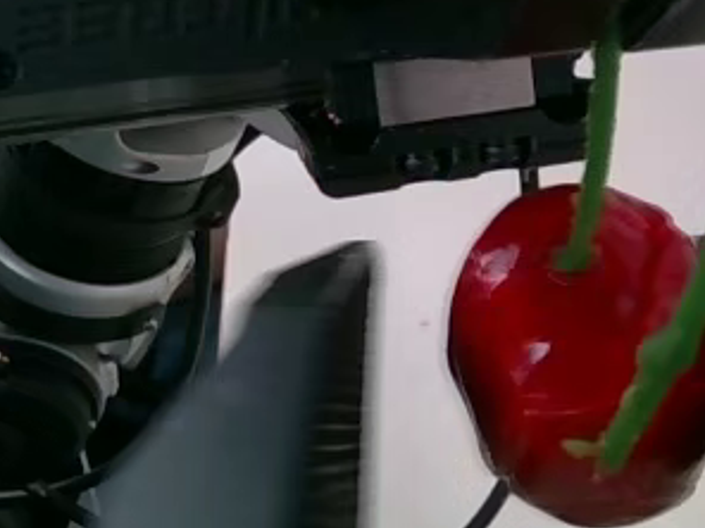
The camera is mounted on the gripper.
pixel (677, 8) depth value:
3 in
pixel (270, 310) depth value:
3 in
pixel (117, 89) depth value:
4 in
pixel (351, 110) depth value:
4 in
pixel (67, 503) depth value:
12 in
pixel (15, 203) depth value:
10 in
